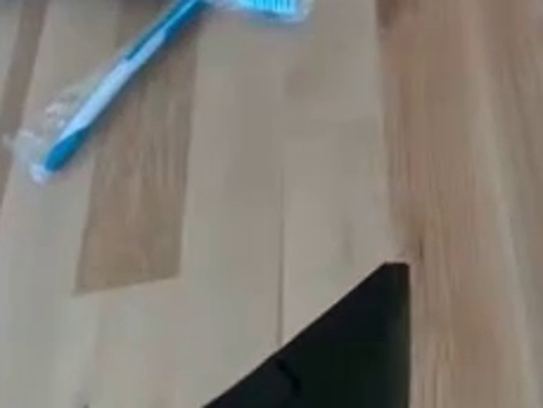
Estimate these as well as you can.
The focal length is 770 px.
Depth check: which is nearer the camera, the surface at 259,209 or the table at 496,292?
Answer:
The table at 496,292.
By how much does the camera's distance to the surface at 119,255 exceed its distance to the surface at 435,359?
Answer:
Around 2.9 inches.
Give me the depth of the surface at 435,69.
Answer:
Around 12.5 inches.
